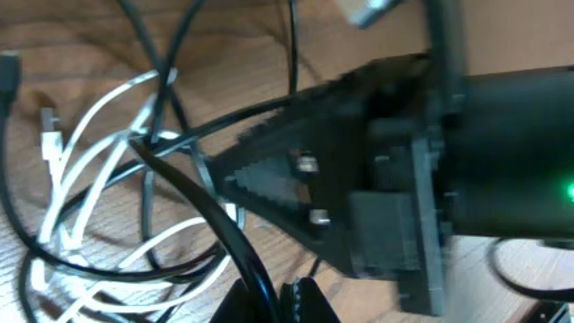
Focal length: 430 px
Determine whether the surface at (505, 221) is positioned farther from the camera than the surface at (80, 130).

No

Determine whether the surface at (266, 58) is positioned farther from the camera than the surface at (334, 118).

Yes

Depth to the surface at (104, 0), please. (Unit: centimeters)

22.9

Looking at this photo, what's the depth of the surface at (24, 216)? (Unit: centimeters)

21.4

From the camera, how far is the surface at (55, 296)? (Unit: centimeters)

22.5

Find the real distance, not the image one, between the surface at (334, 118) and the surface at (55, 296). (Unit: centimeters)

18.7

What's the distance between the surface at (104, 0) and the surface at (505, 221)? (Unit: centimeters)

22.1

